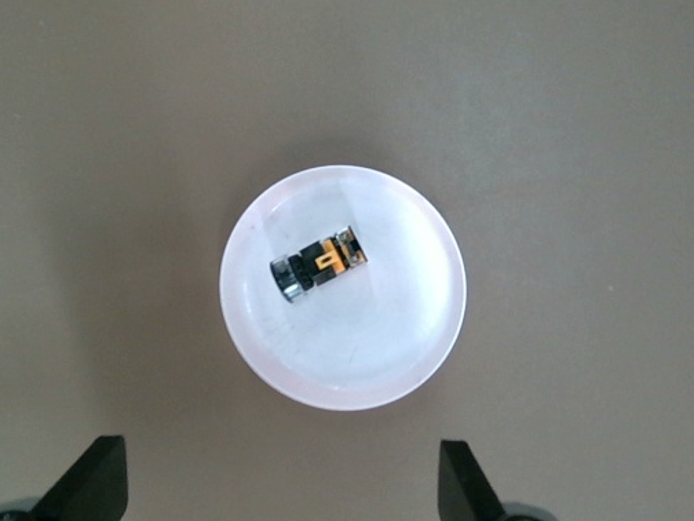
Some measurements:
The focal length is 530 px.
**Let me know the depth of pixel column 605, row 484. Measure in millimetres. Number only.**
412

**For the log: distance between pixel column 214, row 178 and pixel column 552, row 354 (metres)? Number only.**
0.294

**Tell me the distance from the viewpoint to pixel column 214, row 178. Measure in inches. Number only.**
16.6

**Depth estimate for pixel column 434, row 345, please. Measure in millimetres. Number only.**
404

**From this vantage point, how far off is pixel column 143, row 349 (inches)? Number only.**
17.6

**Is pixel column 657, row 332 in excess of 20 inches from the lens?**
No

